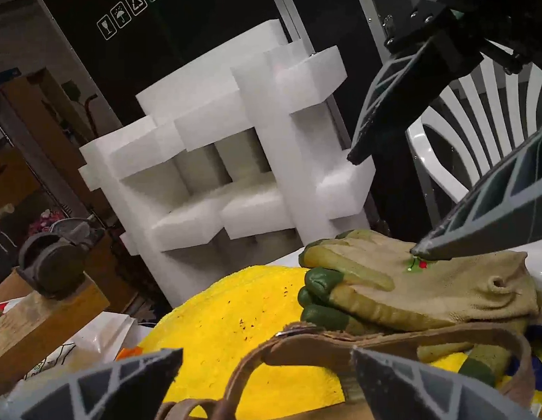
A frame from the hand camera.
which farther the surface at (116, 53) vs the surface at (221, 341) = the surface at (116, 53)
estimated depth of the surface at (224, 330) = 28.9 cm
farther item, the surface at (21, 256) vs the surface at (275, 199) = the surface at (275, 199)
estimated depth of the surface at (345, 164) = 93.2 cm
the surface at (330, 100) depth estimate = 108.2 cm
